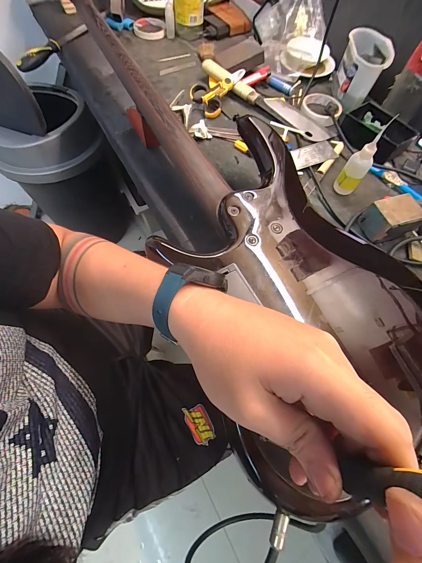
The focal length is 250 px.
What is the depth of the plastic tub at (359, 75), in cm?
55.7
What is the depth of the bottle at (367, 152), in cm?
42.2
